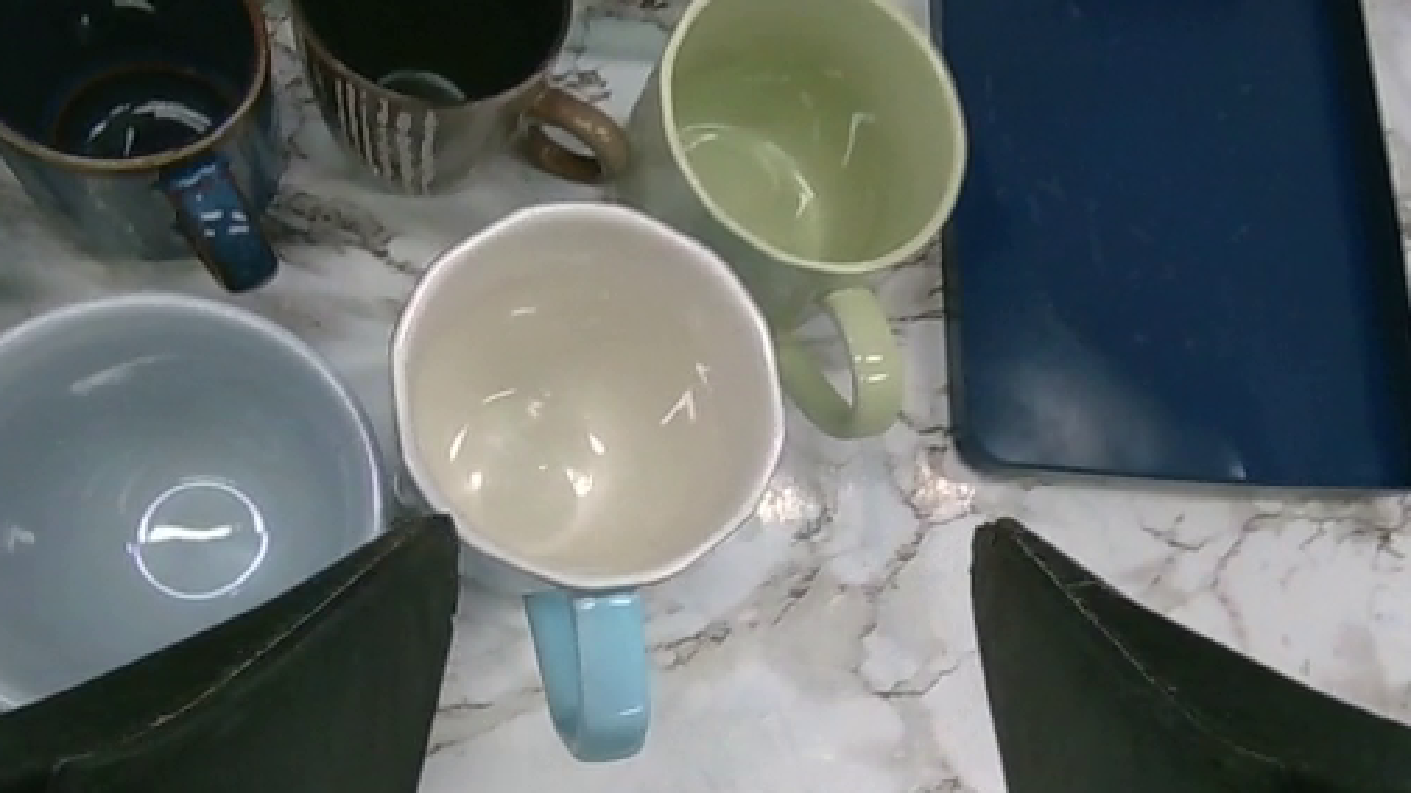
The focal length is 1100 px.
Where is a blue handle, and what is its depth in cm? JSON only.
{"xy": [588, 635], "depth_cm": 22.8}
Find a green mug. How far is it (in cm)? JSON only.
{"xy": [797, 138], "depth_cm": 35.9}
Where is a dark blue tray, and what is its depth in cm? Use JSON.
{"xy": [1177, 291], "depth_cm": 42.9}
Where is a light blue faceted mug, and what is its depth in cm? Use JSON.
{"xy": [588, 395], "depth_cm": 25.4}
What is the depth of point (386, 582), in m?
0.12
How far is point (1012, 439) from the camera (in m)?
0.39
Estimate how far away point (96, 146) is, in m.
0.30
